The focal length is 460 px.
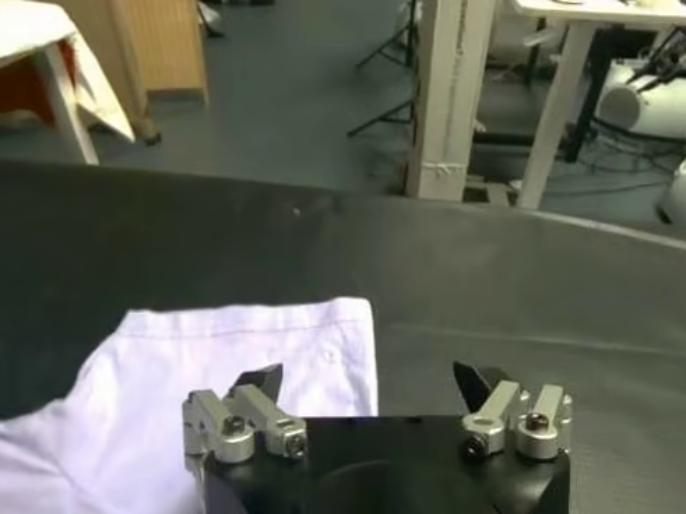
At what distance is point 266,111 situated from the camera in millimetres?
2513

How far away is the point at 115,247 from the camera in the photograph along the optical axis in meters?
0.34

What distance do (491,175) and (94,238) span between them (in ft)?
6.18

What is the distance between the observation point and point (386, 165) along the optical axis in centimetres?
206.7

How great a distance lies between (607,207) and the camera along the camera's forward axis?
5.971 feet

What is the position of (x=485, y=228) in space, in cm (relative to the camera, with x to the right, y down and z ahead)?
(11.2, -2.2, 36.0)

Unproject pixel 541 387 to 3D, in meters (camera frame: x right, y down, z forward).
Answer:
(0.109, 0.072, 0.248)

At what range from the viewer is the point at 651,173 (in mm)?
2019

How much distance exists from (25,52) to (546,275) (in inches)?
38.62

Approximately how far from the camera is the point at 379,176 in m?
1.99

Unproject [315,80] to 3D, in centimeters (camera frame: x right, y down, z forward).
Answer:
(-17.2, -109.9, 287.8)

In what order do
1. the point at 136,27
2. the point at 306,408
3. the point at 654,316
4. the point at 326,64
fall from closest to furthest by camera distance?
1. the point at 306,408
2. the point at 654,316
3. the point at 136,27
4. the point at 326,64

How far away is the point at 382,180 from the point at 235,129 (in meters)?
0.87

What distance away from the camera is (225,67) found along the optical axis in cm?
302.5

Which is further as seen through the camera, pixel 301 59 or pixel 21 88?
pixel 301 59

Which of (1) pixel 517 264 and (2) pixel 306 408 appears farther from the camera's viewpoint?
(1) pixel 517 264

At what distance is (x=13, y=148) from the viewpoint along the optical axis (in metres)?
1.96

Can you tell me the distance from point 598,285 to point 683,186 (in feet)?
5.59

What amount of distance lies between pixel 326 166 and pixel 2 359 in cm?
185.3

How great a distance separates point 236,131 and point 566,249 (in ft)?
7.16

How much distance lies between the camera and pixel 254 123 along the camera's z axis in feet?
7.83

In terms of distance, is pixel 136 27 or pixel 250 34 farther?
pixel 250 34

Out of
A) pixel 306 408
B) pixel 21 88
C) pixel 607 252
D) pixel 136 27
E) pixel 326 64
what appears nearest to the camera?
pixel 306 408
